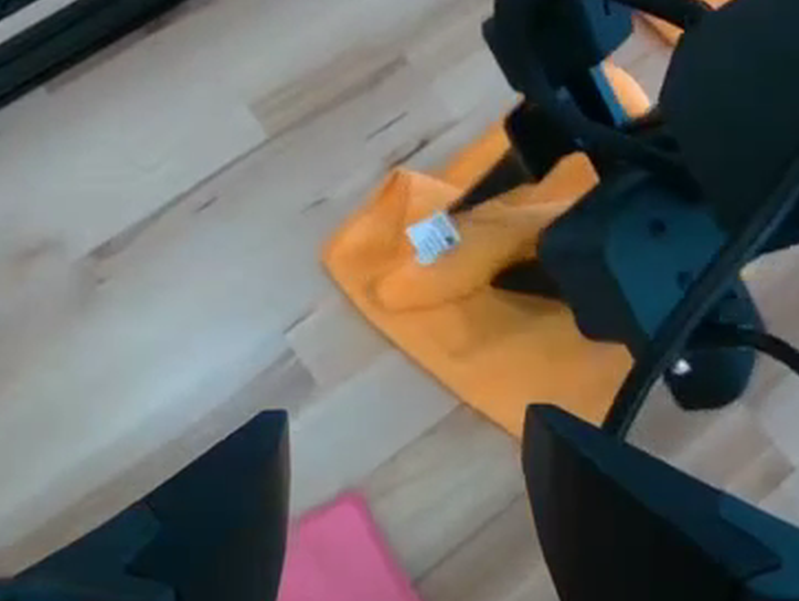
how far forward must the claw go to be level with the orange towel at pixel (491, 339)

Close to 245 millimetres.

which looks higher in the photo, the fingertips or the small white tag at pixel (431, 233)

In the photo, the small white tag at pixel (431, 233) appears higher than the fingertips.

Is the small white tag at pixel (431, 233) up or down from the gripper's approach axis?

Go down.

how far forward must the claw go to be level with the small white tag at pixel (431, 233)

Close to 252 millimetres.

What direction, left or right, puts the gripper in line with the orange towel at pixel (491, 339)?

I'd say right.

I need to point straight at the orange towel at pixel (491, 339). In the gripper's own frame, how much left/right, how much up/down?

Go 68 millimetres right and 82 millimetres down.

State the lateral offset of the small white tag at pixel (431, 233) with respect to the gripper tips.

Something like 36 millimetres right.

